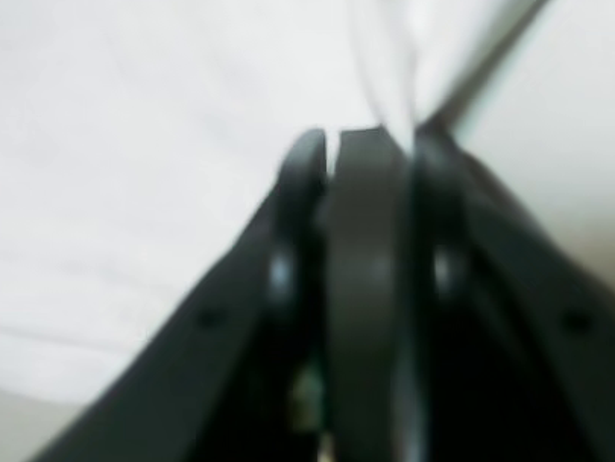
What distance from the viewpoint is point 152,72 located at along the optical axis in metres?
0.138

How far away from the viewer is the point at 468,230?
9.3 centimetres

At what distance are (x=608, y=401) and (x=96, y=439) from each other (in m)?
0.043

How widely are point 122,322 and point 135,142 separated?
0.101 feet

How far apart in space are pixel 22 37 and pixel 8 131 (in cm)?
1.6

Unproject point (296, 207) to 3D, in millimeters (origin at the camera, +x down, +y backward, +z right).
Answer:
(-3, -100, -1)

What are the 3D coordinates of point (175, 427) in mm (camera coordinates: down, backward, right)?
(17, -71, -11)

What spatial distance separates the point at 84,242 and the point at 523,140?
0.078m

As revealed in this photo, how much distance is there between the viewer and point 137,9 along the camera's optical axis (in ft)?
0.452

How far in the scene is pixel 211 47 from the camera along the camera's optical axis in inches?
5.25

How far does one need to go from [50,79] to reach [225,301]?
7.6 centimetres

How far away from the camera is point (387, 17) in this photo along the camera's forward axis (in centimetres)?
10.5

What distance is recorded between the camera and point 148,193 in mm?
142

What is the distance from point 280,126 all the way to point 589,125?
0.047 metres

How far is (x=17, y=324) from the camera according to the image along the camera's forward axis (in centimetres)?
15.4

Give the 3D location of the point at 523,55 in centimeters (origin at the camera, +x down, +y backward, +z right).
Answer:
(-2.3, -10.8, 2.8)

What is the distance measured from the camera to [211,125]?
0.444ft

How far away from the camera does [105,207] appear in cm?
14.5
